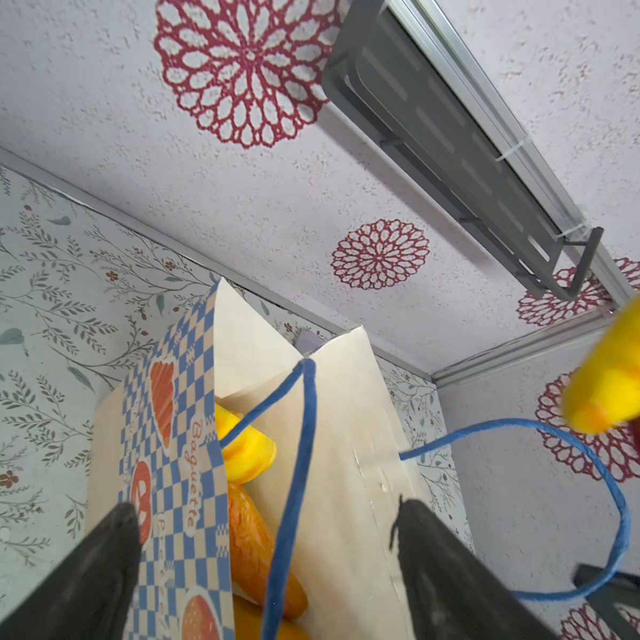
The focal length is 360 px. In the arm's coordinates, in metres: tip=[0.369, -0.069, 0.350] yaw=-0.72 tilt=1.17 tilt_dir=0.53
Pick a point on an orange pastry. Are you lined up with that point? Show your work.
Orange pastry: pixel (252, 541)
Going straight down, the gripper lands at: (41, 563)
Gap right in the image ≈ 0.134 m
Gap up in the image ≈ 0.012 m
Image right, in the arm's axes = (cos(yaw), sin(yaw)) = (cos(-0.72), sin(-0.72)) = (0.752, -0.659)
Image up, in the arm's axes = (-sin(yaw), cos(yaw)) = (0.659, 0.752)
Move = gap right × image right + gap up × image up = 0.134 × (0.752, -0.659) + 0.012 × (0.659, 0.752) = (0.109, -0.079) m
Goal = tip + move = (0.369, -0.069) + (0.109, -0.079) = (0.478, -0.148) m
Distance to move = √(0.109² + (-0.079)²) = 0.135 m
Lined up (within 0.02 m)? 0.135 ≥ 0.02, so no
